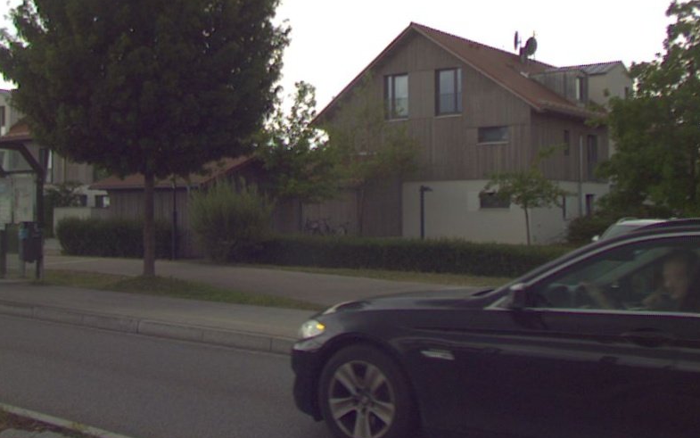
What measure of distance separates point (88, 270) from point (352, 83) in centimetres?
2487

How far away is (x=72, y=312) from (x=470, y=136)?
31.4 m

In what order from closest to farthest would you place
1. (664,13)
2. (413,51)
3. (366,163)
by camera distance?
1. (664,13)
2. (366,163)
3. (413,51)

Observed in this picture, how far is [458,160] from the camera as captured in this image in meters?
41.5

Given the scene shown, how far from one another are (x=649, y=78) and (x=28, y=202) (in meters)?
12.0

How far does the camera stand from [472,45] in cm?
4455

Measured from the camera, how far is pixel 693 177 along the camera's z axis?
58.9 feet

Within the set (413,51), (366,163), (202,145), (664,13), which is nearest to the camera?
(202,145)

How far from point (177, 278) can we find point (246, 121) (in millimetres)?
4991

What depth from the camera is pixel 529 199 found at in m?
33.0

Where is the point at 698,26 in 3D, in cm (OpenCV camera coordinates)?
(642, -351, 1754)

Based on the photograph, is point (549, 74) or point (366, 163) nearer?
point (366, 163)

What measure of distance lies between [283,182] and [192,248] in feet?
10.7

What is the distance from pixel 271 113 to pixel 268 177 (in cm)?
1426

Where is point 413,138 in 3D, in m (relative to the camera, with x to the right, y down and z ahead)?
(2.88, -3.70, 42.66)

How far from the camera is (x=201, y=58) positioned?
14.1m

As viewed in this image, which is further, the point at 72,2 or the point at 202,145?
the point at 202,145

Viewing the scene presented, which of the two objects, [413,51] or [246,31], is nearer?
[246,31]

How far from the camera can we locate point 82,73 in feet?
42.7

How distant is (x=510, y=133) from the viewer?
40.0 metres

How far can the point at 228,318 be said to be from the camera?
35.8 feet

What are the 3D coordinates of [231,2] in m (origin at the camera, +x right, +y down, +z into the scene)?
(-1.87, -3.31, 13.77)

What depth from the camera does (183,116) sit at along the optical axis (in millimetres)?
13520
